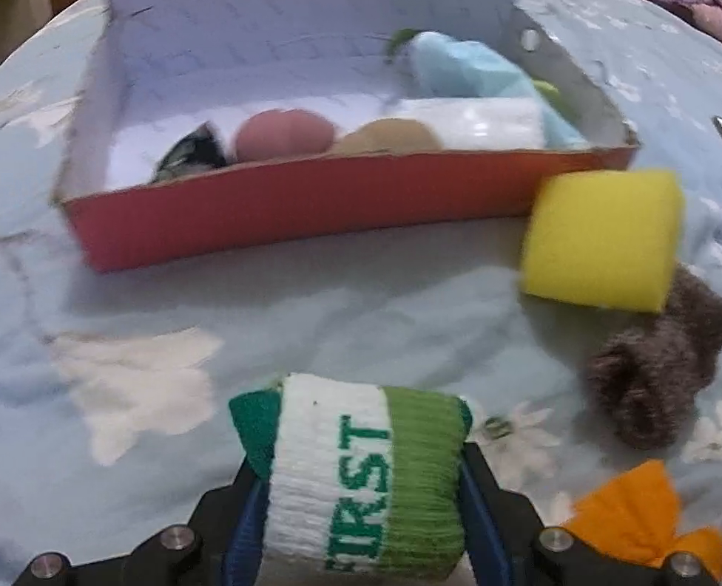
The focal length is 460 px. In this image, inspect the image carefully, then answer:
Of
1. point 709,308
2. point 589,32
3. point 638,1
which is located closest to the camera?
point 709,308

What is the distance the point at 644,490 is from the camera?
111mm

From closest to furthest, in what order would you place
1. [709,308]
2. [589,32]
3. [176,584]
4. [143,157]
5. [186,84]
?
[176,584]
[709,308]
[143,157]
[186,84]
[589,32]

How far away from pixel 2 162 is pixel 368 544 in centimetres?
28.9

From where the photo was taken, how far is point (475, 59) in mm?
225

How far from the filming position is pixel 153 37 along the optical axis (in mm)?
236

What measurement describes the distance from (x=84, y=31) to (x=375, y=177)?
484mm

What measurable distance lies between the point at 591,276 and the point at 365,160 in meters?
0.097

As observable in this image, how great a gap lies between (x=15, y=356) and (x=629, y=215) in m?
0.252

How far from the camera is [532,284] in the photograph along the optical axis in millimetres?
184

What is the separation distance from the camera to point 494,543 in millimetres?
74

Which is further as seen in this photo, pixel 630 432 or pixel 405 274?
pixel 405 274

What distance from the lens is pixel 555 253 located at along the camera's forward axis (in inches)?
6.86

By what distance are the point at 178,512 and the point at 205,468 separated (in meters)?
0.018

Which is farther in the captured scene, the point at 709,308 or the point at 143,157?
the point at 143,157

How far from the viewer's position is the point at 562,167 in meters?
0.194

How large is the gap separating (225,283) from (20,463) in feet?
0.365

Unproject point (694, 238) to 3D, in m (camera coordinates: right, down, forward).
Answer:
(0.202, -0.038, 0.220)

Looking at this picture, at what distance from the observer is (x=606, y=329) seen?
191mm

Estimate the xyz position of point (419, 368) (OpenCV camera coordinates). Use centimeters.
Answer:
(2.2, 2.8, 16.9)

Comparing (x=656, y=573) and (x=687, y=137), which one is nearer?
(x=656, y=573)

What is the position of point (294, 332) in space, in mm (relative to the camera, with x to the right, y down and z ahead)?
(-25, 15, 171)

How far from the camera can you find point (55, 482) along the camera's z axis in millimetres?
123
